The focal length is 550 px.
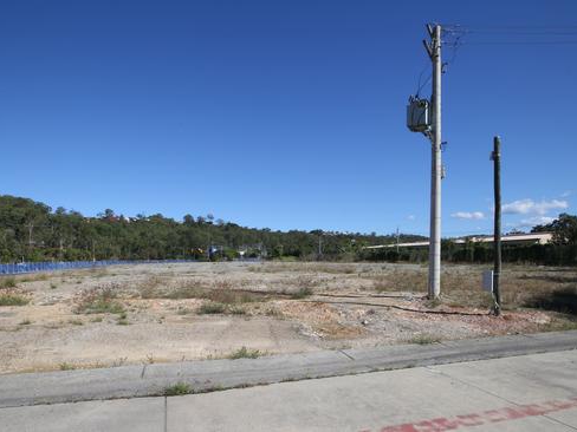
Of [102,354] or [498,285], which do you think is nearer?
[102,354]

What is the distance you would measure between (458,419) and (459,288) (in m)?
19.1

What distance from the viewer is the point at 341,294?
2157cm

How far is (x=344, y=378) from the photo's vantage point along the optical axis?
7.96 metres

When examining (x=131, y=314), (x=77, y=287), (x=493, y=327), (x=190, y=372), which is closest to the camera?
(x=190, y=372)

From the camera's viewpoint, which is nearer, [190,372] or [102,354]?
[190,372]

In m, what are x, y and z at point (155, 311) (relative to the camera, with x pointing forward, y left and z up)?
(17.01, 4.17, -2.98)

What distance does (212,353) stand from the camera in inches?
397

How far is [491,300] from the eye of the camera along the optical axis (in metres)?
18.4

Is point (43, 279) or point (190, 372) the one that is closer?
point (190, 372)

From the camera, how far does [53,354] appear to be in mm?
10239

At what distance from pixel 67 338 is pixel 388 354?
7059 mm

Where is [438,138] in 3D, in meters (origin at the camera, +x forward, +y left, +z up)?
(20.02, -5.40, 2.80)

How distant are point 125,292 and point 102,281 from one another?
14.0m

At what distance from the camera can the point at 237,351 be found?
403 inches

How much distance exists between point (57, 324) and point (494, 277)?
38.6 ft

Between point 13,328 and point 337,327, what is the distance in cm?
822

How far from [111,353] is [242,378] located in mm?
3565

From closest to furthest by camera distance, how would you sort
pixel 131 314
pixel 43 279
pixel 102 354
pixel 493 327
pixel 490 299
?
pixel 102 354
pixel 493 327
pixel 131 314
pixel 490 299
pixel 43 279

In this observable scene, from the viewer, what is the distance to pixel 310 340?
11.6 meters

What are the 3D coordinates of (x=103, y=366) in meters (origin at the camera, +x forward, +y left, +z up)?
(8.94, 3.06, -2.49)

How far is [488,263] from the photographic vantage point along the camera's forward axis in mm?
64332

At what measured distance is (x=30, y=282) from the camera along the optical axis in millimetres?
39843
